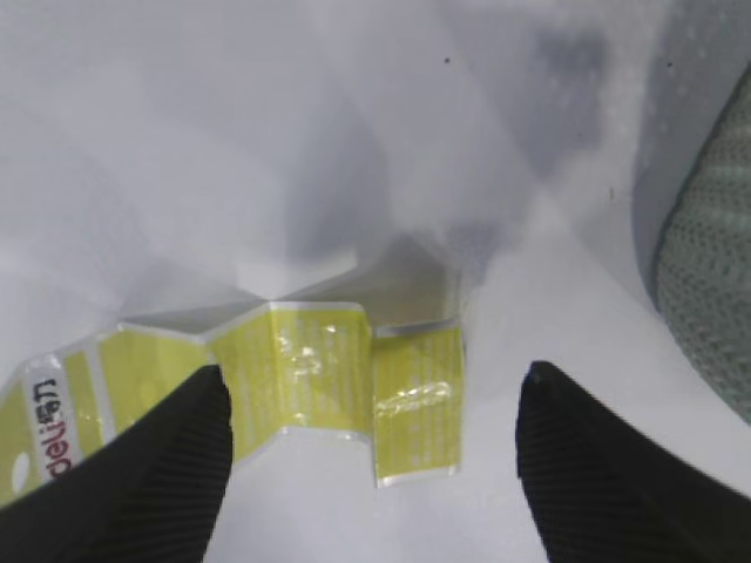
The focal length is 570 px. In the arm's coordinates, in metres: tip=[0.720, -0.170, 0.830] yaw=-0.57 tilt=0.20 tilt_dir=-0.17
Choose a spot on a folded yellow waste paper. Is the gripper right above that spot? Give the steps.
Folded yellow waste paper: at (318, 365)
Going straight down, the gripper lands at: (362, 354)
Error right in the image ≈ -0.009 m
Error up in the image ≈ -0.012 m
Image right, in the arm's axes = (cos(yaw), sin(yaw)) = (cos(-0.57), sin(-0.57)) = (0.842, -0.540)
Image up, in the arm's axes = (-sin(yaw), cos(yaw)) = (0.540, 0.842)
Move = error right × image right + error up × image up = -0.009 × (0.842, -0.540) + (-0.012) × (0.540, 0.842) = (-0.014, -0.005) m
New position = tip + move = (0.720, -0.170) + (-0.014, -0.005) = (0.706, -0.175) m
Length of the move = √((-0.014)² + (-0.005)²) = 0.015 m
Lined up (within 0.02 m)? 0.015 < 0.02, so yes
